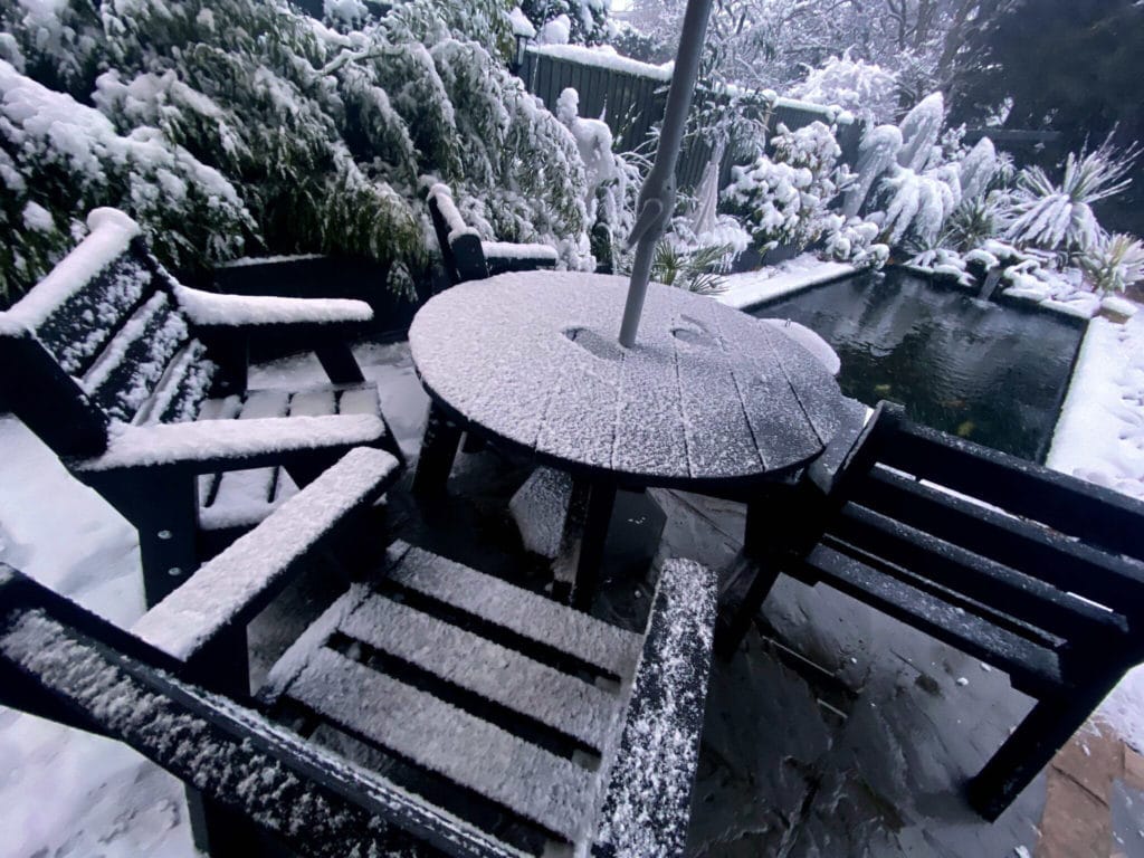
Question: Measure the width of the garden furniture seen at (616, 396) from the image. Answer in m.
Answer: 1.10m

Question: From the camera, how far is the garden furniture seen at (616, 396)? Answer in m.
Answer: 1.46m

